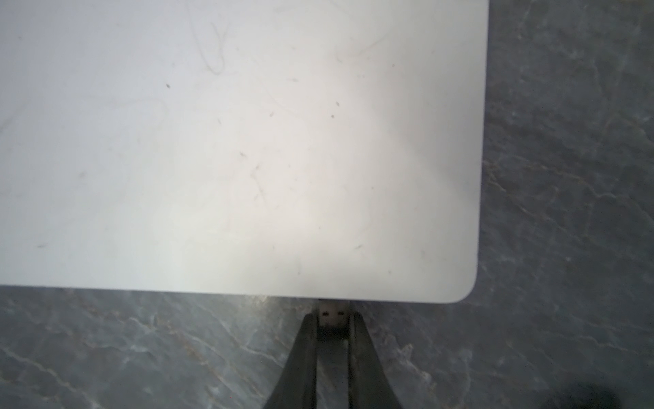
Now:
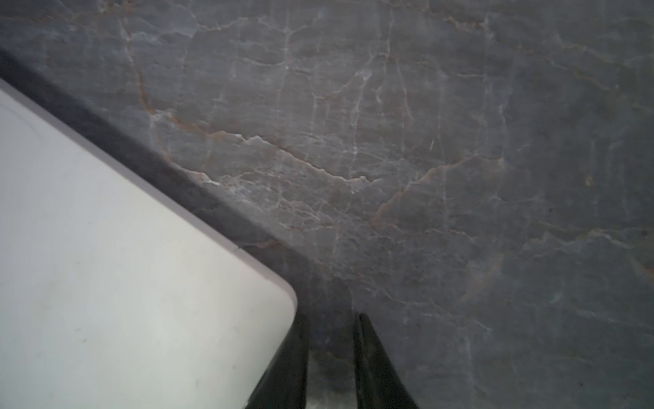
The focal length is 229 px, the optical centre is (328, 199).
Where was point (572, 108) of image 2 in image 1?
out of view
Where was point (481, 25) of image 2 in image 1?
out of view
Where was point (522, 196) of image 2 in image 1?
out of view
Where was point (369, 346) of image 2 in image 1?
on the gripper
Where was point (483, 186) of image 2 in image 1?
out of view
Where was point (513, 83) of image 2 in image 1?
out of view
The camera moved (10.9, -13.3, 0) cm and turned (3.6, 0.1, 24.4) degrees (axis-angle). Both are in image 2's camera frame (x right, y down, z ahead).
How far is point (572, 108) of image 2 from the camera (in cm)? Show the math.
Same point in image 1: out of view, so can't triangulate
Depth by eye ≈ 10.0 cm
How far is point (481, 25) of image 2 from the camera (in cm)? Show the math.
Same point in image 1: out of view, so can't triangulate
Depth by eye ≈ 10.2 cm
